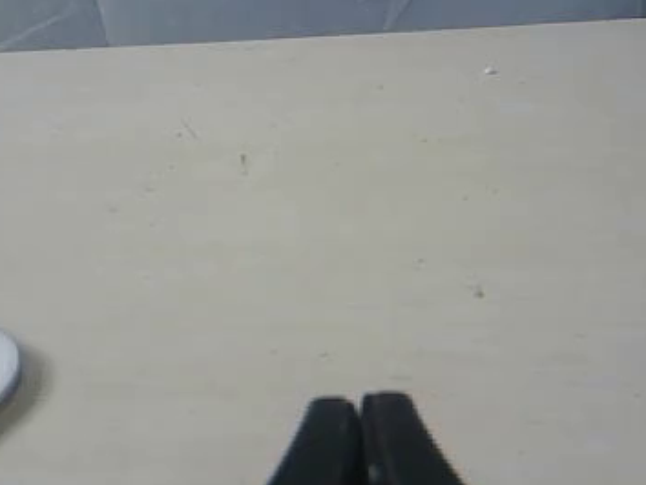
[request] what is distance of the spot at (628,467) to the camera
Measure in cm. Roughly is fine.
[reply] ~32cm.
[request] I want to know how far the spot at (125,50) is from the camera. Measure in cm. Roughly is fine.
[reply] ~67cm.
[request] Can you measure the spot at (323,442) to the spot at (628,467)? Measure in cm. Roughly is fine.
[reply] ~25cm.
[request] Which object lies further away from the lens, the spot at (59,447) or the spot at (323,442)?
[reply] The spot at (59,447).
